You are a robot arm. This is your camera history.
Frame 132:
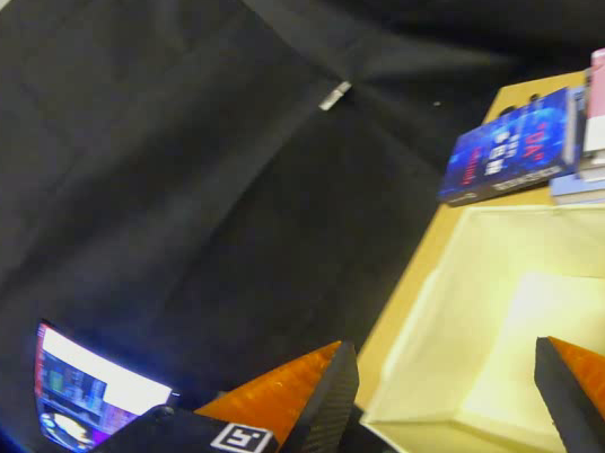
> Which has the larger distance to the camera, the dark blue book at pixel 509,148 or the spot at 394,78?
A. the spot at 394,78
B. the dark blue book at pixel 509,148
A
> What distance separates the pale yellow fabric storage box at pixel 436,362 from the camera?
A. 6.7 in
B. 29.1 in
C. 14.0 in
C
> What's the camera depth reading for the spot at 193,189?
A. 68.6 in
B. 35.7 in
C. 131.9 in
B
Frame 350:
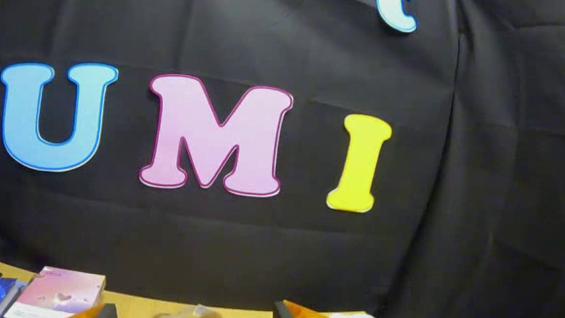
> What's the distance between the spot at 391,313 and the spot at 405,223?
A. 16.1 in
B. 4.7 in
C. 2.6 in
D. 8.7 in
A
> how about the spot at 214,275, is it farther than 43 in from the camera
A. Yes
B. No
B
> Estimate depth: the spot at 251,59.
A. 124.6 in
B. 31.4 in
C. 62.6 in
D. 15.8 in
B
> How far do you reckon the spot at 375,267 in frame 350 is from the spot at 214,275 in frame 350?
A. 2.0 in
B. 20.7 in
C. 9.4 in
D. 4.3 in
B
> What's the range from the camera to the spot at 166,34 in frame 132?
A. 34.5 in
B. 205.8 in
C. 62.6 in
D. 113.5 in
A
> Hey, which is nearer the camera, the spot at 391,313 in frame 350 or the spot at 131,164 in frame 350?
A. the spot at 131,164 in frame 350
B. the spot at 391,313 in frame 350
A
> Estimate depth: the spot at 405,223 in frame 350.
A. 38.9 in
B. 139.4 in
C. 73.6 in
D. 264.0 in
A
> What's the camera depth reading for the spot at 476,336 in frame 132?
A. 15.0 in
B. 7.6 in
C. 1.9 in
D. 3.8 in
A
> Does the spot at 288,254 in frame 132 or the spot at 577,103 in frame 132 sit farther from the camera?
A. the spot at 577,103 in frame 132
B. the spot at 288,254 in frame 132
B
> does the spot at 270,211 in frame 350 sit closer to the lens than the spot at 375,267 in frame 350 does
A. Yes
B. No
A
